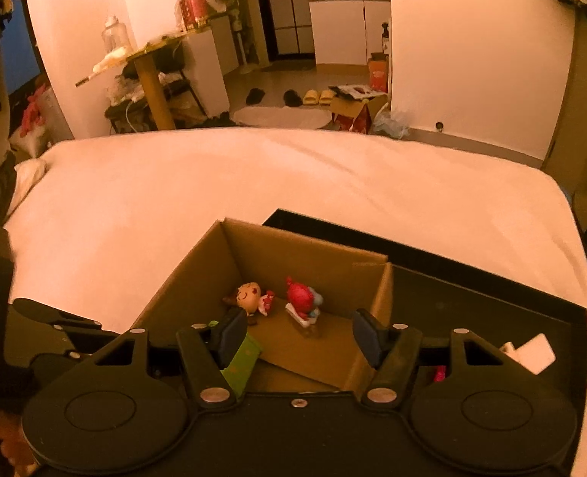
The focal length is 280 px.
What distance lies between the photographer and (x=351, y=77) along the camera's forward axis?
2.078 meters

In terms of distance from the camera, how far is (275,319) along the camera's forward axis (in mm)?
280

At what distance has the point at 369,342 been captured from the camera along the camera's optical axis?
0.095 meters

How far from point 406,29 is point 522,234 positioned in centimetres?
116.7

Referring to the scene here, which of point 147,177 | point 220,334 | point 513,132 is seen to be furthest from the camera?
point 513,132

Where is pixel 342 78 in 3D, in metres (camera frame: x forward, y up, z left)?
(2.057, 1.320, -0.398)

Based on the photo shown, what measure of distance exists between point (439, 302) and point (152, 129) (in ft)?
5.125

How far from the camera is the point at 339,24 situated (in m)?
1.918

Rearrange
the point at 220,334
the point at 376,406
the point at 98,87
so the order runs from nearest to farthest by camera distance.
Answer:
1. the point at 376,406
2. the point at 220,334
3. the point at 98,87

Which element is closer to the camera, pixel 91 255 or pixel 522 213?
pixel 522 213

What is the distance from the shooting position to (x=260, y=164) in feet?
1.653

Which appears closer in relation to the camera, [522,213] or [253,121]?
[522,213]

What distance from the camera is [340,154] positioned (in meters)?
0.491

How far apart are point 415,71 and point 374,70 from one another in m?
0.697

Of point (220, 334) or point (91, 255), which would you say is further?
point (91, 255)

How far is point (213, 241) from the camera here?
256 mm

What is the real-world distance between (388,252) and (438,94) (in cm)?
124.7

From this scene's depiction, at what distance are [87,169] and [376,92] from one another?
1400 mm

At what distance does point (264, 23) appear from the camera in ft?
8.082

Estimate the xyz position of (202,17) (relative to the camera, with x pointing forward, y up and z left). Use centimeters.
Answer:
(77.1, 81.8, 33.8)

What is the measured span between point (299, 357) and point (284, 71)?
9.161ft

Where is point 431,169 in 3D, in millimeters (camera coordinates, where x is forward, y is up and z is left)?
(430, 117, -232)

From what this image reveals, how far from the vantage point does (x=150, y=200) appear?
485 millimetres
